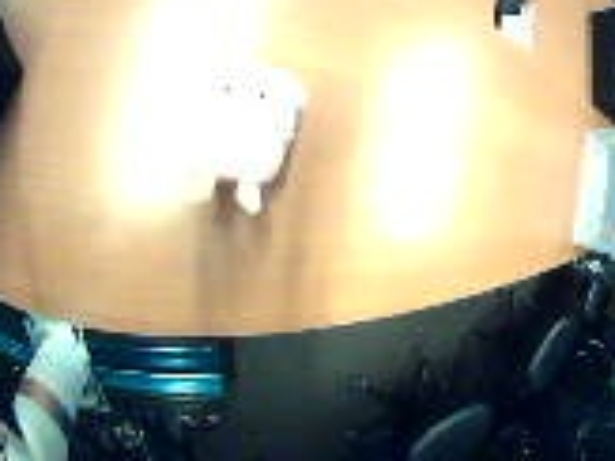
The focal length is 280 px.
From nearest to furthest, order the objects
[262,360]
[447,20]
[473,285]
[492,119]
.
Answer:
1. [447,20]
2. [492,119]
3. [473,285]
4. [262,360]

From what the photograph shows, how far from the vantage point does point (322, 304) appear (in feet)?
1.547

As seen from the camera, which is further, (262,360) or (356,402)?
(356,402)

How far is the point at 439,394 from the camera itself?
1.740 meters

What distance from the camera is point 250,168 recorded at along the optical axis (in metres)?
0.312

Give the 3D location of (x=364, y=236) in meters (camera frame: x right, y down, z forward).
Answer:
(0.090, 0.010, 0.461)

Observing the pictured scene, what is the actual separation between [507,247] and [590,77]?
2.442 ft

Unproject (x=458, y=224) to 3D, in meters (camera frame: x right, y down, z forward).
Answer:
(0.295, -0.005, 0.510)

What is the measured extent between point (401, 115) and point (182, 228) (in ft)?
1.209

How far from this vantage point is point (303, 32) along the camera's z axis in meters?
0.354

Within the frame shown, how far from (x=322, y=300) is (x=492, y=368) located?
221.3 cm

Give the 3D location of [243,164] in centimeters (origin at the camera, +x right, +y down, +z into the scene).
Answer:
(-7.0, -6.6, 30.5)

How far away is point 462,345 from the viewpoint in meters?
1.696

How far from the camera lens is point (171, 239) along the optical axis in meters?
0.392

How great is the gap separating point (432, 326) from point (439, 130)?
4.726ft

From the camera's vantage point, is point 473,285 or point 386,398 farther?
point 386,398

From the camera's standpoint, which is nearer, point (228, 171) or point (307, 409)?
point (228, 171)

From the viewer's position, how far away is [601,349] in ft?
4.084

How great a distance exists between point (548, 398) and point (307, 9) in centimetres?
223.7

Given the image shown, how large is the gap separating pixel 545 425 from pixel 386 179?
1.931 meters

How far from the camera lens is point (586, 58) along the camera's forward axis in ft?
1.685

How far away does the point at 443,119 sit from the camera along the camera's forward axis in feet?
1.448

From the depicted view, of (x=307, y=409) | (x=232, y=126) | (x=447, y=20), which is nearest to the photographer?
(x=232, y=126)
